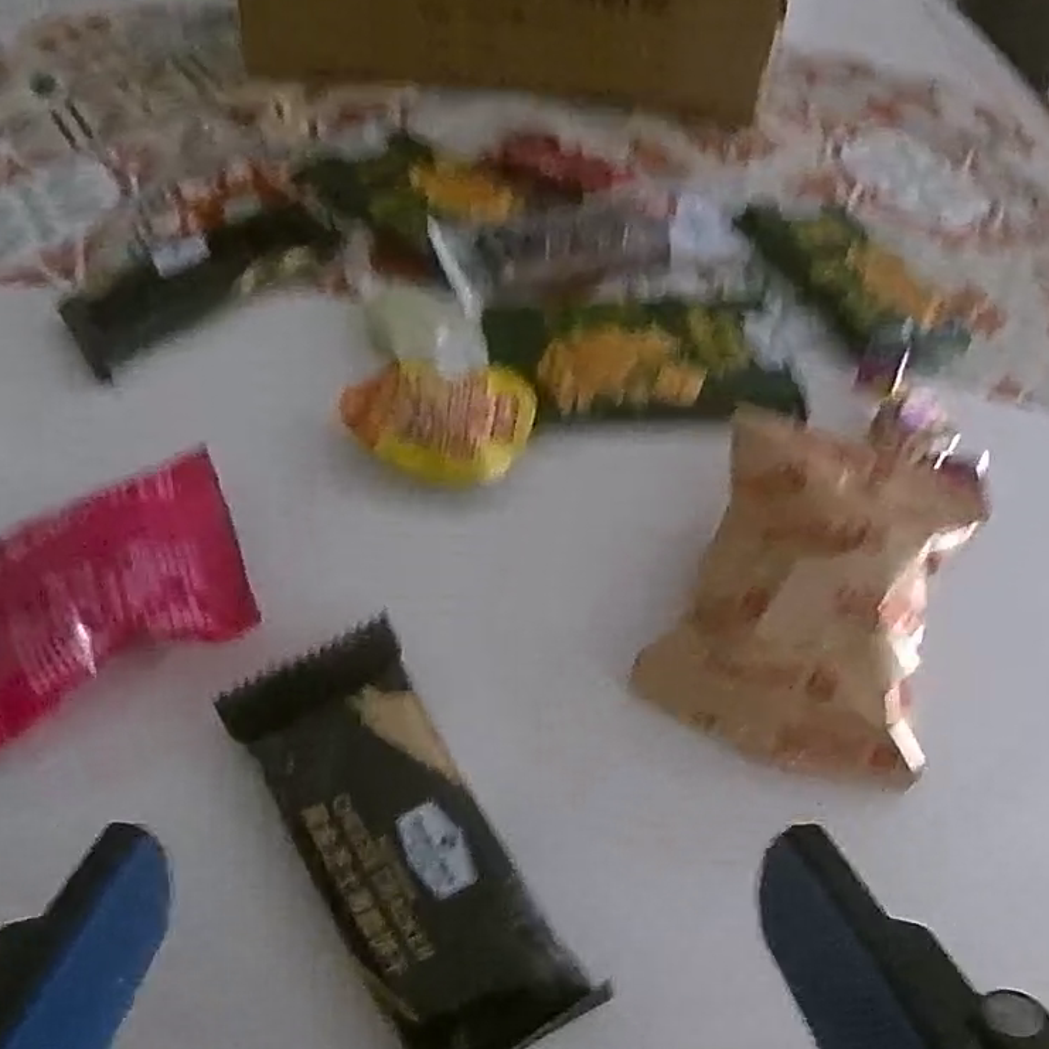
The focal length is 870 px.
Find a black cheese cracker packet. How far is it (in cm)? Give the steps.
Position in the image: (432, 908)
Opposite edges: (327, 899), (483, 818)
Span in pixels = √((483 - 327)² + (899 - 818)²) = 176 px
Actual span ≈ 3.4 cm
Distance = focal length · actual span / span in pixels = 870 · 3.4 / 176 = 16.8 cm
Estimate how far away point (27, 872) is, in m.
0.161
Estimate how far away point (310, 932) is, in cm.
15.9
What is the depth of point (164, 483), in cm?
19.6
